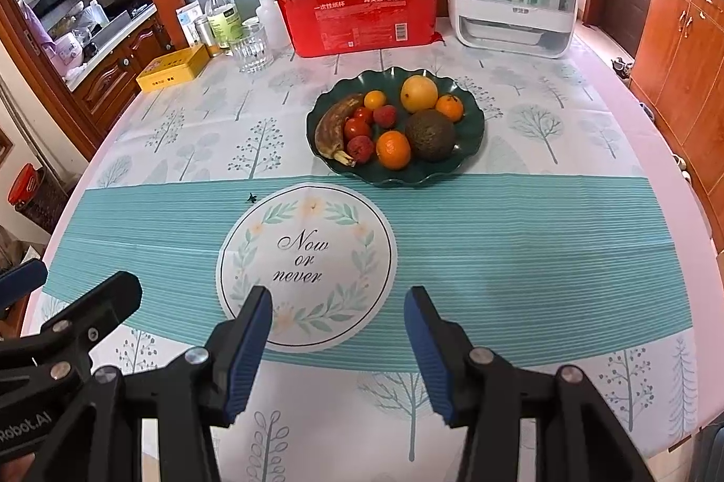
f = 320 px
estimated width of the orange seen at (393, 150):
4.0 cm
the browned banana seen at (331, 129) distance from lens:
38.9 cm
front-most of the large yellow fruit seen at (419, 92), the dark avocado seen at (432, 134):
the dark avocado
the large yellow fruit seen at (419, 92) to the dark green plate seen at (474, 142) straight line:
9.9 cm
